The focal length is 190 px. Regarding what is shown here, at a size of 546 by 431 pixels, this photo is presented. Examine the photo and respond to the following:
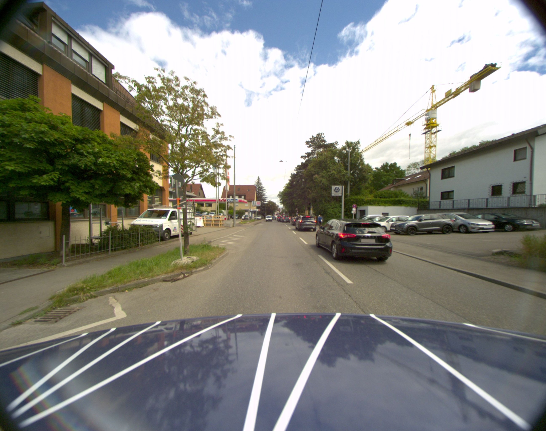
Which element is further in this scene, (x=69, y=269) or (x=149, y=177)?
(x=149, y=177)

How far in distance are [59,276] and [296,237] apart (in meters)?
11.8

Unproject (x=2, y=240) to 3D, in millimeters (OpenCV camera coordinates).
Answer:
(-8689, 731, 6132)

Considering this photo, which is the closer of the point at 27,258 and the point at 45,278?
the point at 45,278

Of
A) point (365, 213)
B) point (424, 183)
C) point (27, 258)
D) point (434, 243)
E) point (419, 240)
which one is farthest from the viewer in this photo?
point (424, 183)

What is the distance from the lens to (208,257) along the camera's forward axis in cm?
705

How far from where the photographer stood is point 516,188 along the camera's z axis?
16.5 m

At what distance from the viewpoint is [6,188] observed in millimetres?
4967

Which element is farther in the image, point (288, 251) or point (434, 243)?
point (434, 243)

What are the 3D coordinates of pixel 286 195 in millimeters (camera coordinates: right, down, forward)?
(4018, -7514, 64139)

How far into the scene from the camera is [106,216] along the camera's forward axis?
993cm

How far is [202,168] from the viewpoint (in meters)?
5.60

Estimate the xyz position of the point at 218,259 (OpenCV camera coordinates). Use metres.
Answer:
(-2.01, 1.49, 6.92)

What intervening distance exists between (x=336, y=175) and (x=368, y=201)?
6414 millimetres

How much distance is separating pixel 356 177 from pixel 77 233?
31.2 m

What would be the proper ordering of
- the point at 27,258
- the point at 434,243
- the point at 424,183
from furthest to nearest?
the point at 424,183 > the point at 434,243 > the point at 27,258

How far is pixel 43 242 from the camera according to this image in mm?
7201

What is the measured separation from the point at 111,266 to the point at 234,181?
20705mm

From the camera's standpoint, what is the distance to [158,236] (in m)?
10.1

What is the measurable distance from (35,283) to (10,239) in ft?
11.5

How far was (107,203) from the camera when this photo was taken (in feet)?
20.1

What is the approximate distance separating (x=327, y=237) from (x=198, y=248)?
5.71 metres

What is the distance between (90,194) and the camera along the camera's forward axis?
5.72 metres
